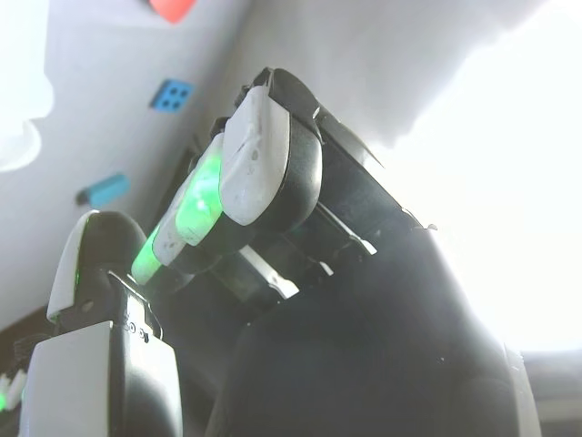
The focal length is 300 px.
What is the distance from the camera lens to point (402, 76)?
1.424 feet

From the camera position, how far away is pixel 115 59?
30.0 cm

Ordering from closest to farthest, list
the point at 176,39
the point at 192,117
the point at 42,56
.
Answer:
the point at 42,56, the point at 176,39, the point at 192,117

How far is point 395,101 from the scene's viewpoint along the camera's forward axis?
45.4cm

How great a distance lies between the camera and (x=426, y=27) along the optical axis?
39.7cm

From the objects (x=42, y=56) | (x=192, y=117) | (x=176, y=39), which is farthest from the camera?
(x=192, y=117)

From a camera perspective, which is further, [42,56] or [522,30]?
[522,30]

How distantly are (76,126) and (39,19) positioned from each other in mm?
123

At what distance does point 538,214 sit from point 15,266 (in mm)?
802

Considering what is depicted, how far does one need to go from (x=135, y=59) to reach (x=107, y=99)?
55 mm

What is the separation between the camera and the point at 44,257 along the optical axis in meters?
0.453

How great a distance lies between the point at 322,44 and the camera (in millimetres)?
437

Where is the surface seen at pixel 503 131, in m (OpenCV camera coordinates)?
(0.282, -0.148, 0.437)

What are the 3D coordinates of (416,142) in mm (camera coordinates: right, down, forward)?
(167, -144, 479)

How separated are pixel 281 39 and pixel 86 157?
1.041 feet

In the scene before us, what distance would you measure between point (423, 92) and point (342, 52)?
132 mm

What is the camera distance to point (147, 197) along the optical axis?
0.560 meters

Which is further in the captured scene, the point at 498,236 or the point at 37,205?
the point at 498,236

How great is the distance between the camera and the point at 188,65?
387 mm

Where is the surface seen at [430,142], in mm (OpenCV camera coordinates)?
(188, -142, 473)

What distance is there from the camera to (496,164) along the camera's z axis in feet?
1.520

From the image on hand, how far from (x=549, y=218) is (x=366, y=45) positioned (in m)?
0.399
